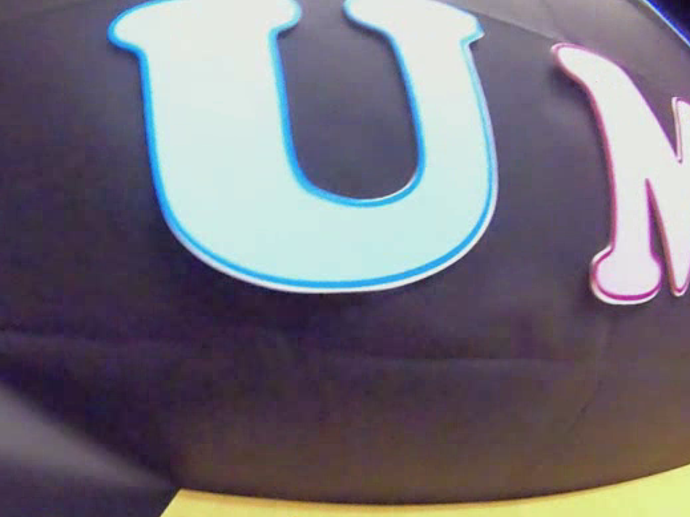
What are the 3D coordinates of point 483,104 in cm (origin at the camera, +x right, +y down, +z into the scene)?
(14.0, -15.8, 35.3)

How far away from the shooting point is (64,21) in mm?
290

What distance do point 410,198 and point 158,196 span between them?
0.684 ft

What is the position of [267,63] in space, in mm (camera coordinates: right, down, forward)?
(-45, -185, 320)

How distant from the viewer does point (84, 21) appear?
29.3 cm

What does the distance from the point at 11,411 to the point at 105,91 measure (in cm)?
43.8

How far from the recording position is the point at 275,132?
1.082 ft

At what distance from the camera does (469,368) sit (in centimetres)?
39.5

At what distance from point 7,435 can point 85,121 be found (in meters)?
0.438

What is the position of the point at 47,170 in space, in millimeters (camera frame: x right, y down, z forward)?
(-257, -106, 313)

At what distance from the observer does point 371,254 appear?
1.163 ft

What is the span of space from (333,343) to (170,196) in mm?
203

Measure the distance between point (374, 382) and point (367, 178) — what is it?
0.207 meters

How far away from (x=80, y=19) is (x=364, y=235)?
34.6 centimetres

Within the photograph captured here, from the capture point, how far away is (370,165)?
1.138 ft

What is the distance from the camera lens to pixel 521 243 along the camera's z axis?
1.200 feet

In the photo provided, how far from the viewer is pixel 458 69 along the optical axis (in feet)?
1.138

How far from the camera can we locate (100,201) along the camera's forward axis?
1.077 feet
